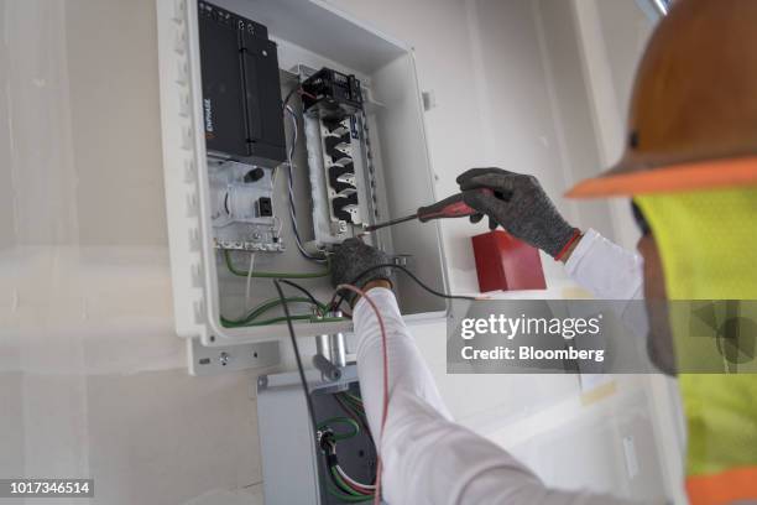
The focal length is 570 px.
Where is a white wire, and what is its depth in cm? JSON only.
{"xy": [249, 281], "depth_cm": 93.0}
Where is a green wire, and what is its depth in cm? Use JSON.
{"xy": [273, 274], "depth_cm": 99.4}
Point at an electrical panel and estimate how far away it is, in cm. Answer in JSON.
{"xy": [338, 156], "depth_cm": 110.0}
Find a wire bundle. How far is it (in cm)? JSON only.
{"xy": [329, 451], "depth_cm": 93.0}
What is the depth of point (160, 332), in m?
0.88
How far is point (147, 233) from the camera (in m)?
0.89
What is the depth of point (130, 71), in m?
0.92
